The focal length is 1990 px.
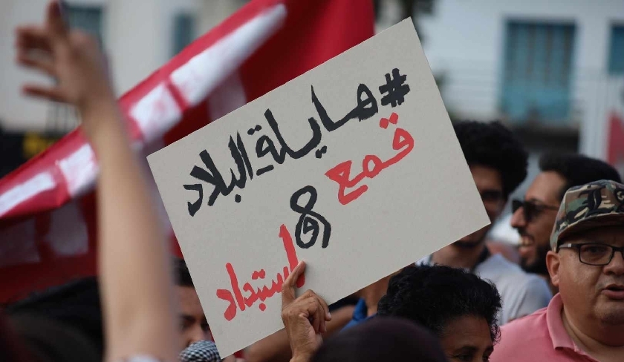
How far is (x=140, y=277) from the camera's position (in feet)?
9.27

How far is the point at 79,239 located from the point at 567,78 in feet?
131

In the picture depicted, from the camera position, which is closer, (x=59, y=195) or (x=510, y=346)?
(x=510, y=346)

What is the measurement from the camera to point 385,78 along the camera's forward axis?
5219 millimetres

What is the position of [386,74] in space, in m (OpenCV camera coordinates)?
(0.20, -0.28, 5.22)

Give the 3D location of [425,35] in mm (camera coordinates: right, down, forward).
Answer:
(2444, -3133, 43031)

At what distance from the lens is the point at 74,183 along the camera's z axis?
739 centimetres

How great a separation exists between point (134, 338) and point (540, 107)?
43.9m

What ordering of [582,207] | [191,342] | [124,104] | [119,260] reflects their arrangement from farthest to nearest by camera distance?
[124,104]
[191,342]
[582,207]
[119,260]

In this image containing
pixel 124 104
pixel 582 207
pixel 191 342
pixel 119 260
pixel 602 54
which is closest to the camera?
pixel 119 260

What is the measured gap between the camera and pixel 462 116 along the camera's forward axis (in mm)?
44625

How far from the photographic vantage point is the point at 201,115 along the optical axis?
7.62m

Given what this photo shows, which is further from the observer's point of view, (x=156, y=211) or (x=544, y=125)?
(x=544, y=125)

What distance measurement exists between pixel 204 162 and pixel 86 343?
7.09 ft

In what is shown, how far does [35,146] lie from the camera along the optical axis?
29.7 metres

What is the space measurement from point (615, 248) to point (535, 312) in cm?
47

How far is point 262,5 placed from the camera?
761 cm

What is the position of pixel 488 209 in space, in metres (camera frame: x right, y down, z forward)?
(0.65, 0.11, 7.37)

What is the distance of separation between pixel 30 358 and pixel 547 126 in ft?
144

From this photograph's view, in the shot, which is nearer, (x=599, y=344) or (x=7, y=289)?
(x=599, y=344)

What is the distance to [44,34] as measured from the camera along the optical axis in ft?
9.06

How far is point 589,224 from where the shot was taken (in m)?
5.34

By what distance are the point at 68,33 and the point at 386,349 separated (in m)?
0.82
